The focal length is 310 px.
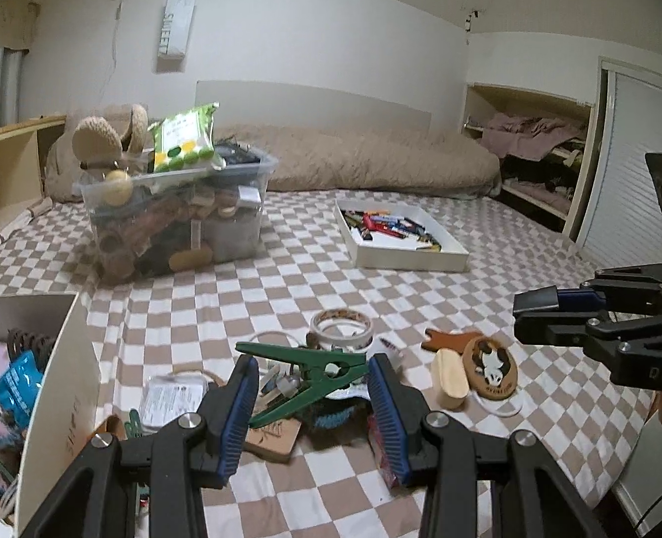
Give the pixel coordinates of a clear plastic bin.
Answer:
[179,223]

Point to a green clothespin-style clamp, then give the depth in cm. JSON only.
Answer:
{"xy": [308, 379], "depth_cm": 10.8}

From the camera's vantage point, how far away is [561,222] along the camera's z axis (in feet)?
3.577

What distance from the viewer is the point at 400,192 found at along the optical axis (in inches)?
46.04

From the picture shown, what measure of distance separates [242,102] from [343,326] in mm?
1105

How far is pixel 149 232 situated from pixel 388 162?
0.894m

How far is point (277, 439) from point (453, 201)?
1203mm

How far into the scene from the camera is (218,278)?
0.517 m

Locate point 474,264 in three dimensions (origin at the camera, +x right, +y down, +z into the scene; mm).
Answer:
(361, -14, 709)

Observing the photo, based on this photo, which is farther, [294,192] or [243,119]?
[243,119]

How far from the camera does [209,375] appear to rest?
31.6 centimetres

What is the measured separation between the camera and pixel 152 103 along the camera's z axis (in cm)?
96.3

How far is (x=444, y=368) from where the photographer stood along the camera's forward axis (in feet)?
1.154

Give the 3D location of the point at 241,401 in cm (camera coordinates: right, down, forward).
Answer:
(-2.8, 4.2, 8.7)

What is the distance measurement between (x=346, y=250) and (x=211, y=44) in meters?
1.054

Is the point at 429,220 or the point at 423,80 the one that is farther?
the point at 423,80

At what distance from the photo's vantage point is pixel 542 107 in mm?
1144

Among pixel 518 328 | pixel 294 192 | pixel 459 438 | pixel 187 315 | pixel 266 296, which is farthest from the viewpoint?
pixel 294 192

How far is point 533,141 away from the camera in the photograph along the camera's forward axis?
111.1cm
